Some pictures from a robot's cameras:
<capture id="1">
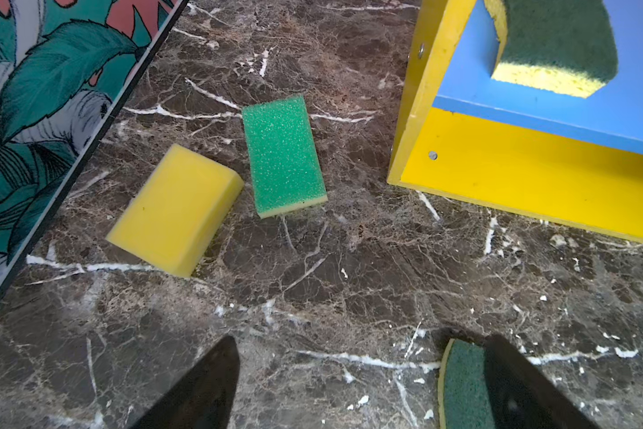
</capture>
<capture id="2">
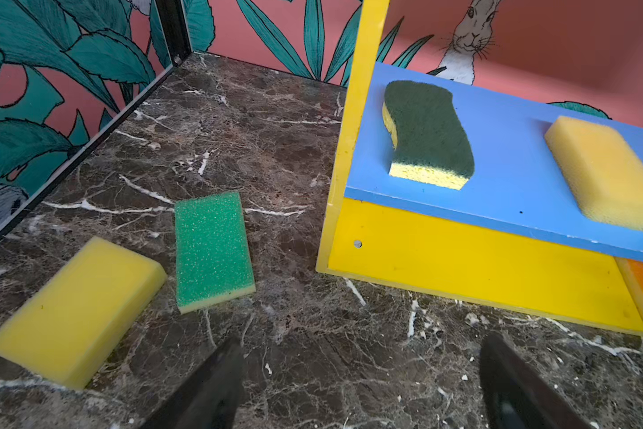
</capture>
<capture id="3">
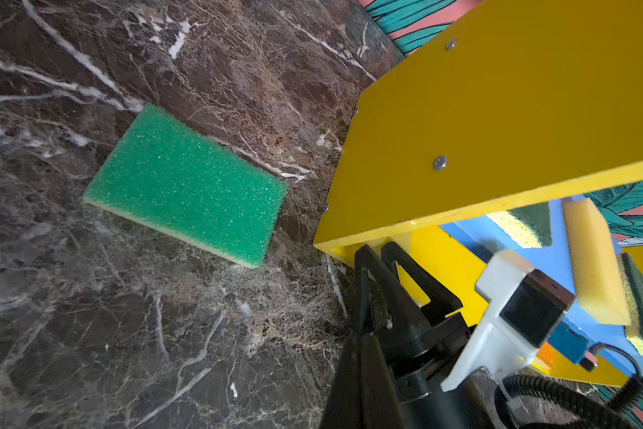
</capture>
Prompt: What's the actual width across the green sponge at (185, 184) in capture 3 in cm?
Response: Probably around 6.9cm.

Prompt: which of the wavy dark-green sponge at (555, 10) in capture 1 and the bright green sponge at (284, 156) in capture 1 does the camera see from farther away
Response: Looks like the bright green sponge.

